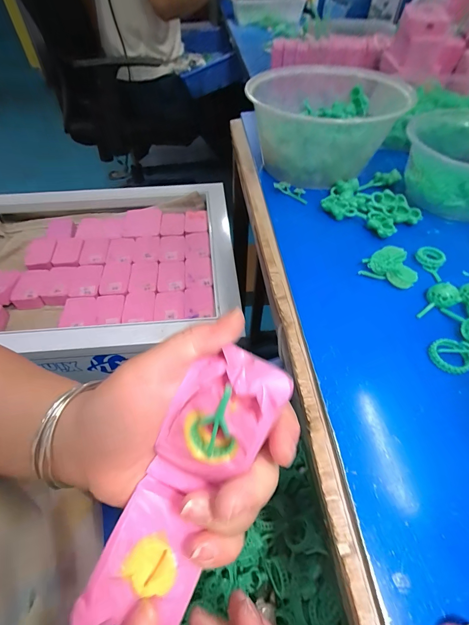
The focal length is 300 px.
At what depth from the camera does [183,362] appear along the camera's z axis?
13.8 centimetres

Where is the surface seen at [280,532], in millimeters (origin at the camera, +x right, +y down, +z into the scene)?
(37, 177, 237)

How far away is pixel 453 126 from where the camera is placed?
14.07 inches

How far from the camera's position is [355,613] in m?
0.133

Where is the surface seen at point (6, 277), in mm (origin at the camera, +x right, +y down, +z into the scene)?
(-379, -56, 487)

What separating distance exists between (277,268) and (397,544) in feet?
0.666

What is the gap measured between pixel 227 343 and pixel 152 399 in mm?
43

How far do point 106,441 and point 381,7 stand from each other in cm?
103.6

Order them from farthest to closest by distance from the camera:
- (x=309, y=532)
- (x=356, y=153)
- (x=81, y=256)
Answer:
(x=81, y=256) > (x=356, y=153) > (x=309, y=532)

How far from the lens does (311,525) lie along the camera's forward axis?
0.774 feet

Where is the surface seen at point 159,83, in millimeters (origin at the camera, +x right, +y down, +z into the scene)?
(-249, -748, 1023)

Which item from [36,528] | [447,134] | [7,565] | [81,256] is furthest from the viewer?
[81,256]

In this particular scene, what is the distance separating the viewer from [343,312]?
0.247 meters

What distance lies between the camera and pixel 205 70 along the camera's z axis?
0.986 m

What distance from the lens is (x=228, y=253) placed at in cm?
55.9

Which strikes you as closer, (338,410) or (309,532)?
(338,410)

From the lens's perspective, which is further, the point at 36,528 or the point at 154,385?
the point at 36,528

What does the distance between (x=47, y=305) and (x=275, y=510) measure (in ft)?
1.482

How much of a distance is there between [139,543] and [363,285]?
235 mm

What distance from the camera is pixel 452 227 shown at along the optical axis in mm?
311

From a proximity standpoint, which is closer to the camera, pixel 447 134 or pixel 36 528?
pixel 36 528

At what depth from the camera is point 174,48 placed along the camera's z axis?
41.83 inches

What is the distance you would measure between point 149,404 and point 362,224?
27.3 cm
